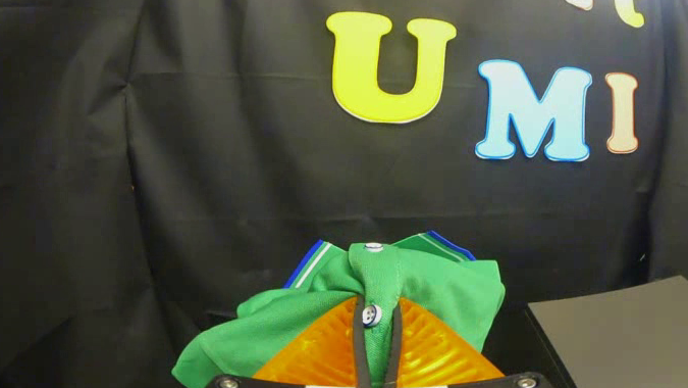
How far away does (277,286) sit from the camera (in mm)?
829

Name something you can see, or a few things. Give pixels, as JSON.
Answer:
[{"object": "green knit polo shirt", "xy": [379, 290]}, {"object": "grey washing machine lid", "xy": [637, 349]}]

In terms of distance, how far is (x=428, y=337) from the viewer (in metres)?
0.107

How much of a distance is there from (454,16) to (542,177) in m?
0.550

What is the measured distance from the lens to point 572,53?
0.705m

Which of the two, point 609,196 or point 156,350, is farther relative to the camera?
point 609,196

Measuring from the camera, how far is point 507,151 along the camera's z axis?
0.789 m

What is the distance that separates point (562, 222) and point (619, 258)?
0.371m

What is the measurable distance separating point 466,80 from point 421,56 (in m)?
0.133

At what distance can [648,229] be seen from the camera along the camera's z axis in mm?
809

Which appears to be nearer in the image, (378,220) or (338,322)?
(338,322)

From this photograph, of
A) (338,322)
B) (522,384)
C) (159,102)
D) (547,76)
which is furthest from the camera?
(547,76)

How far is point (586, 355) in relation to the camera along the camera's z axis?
27.6 cm

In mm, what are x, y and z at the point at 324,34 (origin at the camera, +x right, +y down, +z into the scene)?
(-56, -426, 703)

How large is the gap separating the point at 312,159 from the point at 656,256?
47.67 inches

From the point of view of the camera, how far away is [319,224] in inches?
32.14

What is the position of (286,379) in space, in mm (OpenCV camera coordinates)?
(-19, 63, 83)

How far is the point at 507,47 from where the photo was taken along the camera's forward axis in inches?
28.22
